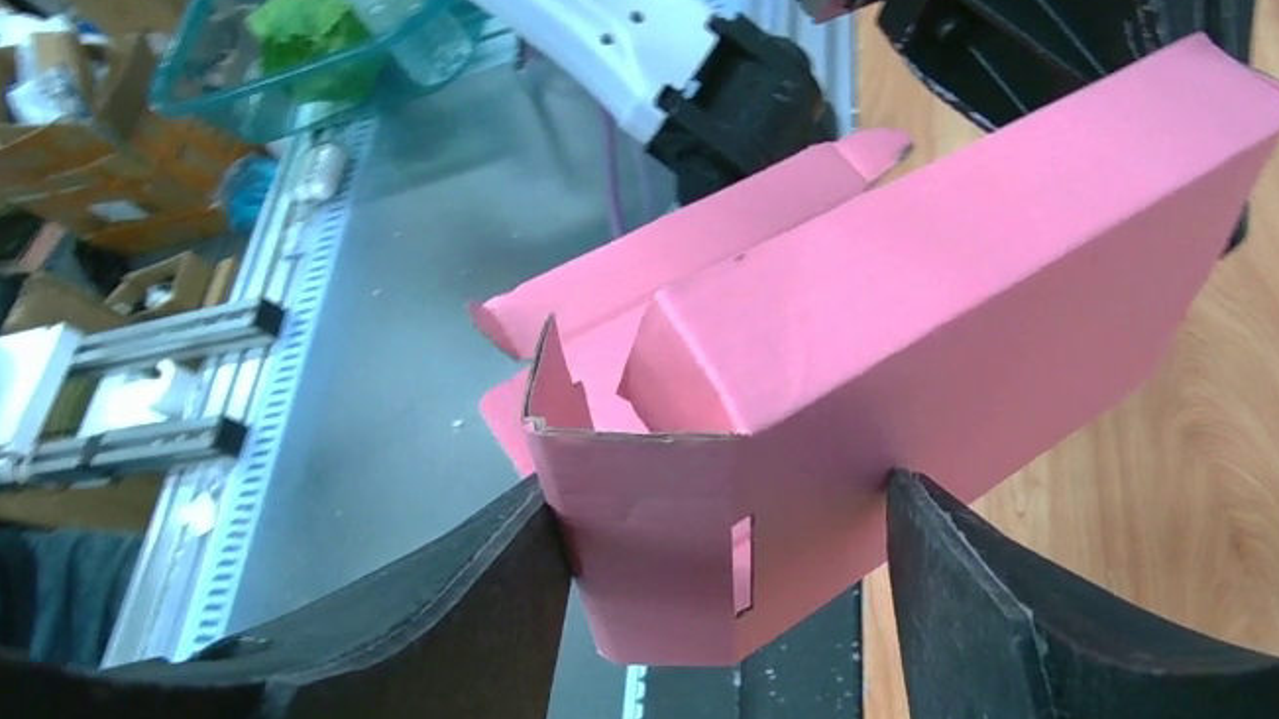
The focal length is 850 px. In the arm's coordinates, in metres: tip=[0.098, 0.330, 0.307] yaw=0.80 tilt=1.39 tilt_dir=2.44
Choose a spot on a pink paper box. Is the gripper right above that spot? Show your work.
Pink paper box: at (912, 327)
Spot straight below the gripper: (954, 711)
Error right in the picture ≈ 0.045 m (as if seen from straight overhead; perspective puts the point's pixel left of the landing spot)
Error up in the picture ≈ 0.005 m
Picture right, in the arm's axes = (cos(yaw), sin(yaw)) = (cos(0.80), sin(0.80)) = (0.697, 0.717)
Picture up, in the arm's axes = (-sin(yaw), cos(yaw)) = (-0.717, 0.697)
Move = error right × picture right + error up × picture up = 0.045 × (0.697, 0.717) + 0.005 × (-0.717, 0.697) = (0.028, 0.036) m
New position = tip + move = (0.098, 0.330) + (0.028, 0.036) = (0.126, 0.366) m
Length of the move = √(0.028² + 0.036²) = 0.046 m
Lined up (within 0.02 m)? 0.046 ≥ 0.02, so no
